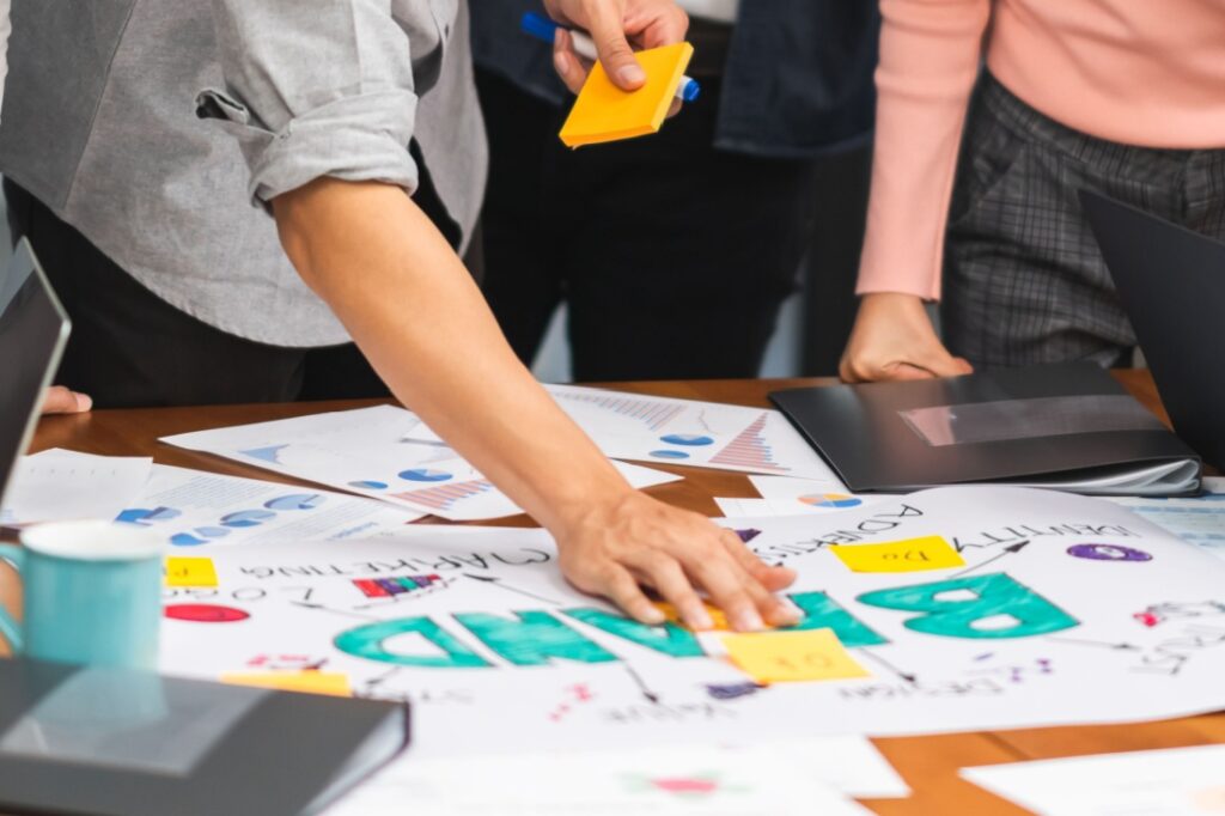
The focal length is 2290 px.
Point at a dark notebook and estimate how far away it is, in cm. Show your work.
Location: (995, 432)
Endpoints: (774, 403), (1196, 458)
Apparent span = sqrt((1196 - 774)**2 + (458 - 403)**2) = 426 px
True span ~ 25.6 cm
Depth = focal length * true span / apparent span = 2290 * 25.6 / 426 = 137.6 cm
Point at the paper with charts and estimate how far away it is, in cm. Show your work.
Location: (375, 461)
Endpoints: (165, 439), (676, 479)
Apparent span = sqrt((676 - 165)**2 + (479 - 439)**2) = 513 px
True span ~ 30.0 cm
Depth = focal length * true span / apparent span = 2290 * 30.0 / 513 = 133.9 cm
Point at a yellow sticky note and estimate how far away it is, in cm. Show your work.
Location: (793, 656)
Endpoints: (724, 646), (870, 674)
Apparent span = sqrt((870 - 724)**2 + (674 - 646)**2) = 149 px
True span ~ 7.0 cm
Depth = focal length * true span / apparent span = 2290 * 7.0 / 149 = 107.6 cm
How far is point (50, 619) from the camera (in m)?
0.97
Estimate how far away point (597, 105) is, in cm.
131.6
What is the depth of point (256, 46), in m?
1.16
